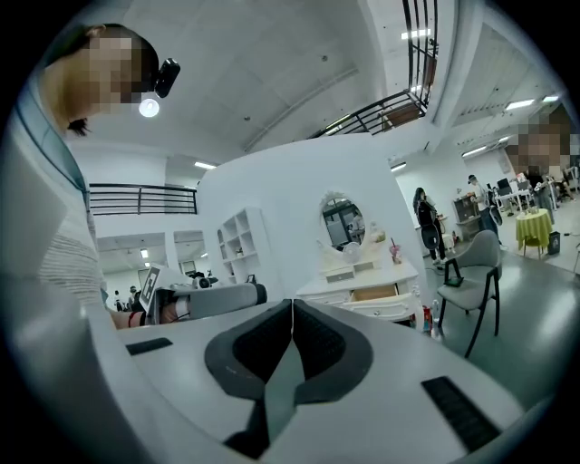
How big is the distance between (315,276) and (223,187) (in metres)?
2.413

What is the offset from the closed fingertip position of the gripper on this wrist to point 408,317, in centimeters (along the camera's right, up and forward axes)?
(60.6, -38.4, 40.1)

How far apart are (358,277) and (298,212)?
3.175 ft

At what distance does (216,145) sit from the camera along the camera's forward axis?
160.51 inches

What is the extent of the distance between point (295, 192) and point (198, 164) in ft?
14.121

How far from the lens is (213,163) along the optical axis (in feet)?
12.855

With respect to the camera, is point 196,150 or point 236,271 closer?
point 236,271

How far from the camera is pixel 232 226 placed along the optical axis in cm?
201.6

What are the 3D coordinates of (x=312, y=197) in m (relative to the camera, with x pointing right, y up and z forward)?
(0.229, 0.407, 1.509)

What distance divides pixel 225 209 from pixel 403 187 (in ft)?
14.190

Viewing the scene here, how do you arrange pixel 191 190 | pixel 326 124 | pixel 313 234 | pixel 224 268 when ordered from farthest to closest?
pixel 326 124
pixel 191 190
pixel 224 268
pixel 313 234

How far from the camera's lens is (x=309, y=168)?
1.508 m

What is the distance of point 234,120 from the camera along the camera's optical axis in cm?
376.3

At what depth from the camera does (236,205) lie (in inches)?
89.37

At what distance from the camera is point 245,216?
1818 millimetres

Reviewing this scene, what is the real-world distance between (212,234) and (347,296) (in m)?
2.903

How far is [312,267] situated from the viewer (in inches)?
60.83

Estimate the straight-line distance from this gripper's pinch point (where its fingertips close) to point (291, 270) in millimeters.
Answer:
1661

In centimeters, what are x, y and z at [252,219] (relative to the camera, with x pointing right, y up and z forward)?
(-53.8, 17.9, 180.6)

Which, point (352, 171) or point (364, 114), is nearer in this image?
point (352, 171)

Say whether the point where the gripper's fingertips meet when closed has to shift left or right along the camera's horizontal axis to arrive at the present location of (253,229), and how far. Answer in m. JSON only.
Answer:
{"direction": "left", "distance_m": 0.504}

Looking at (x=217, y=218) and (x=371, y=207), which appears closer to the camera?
(x=371, y=207)

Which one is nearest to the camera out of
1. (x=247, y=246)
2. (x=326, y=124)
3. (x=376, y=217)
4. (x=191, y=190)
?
(x=376, y=217)

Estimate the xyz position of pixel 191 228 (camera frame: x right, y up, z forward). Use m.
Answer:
(-2.504, 0.104, 2.965)

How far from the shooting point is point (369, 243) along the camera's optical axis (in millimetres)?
1192

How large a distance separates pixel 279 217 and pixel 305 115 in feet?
16.528

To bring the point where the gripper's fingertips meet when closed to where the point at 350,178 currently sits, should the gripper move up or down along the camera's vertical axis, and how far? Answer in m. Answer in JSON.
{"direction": "up", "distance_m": 0.599}
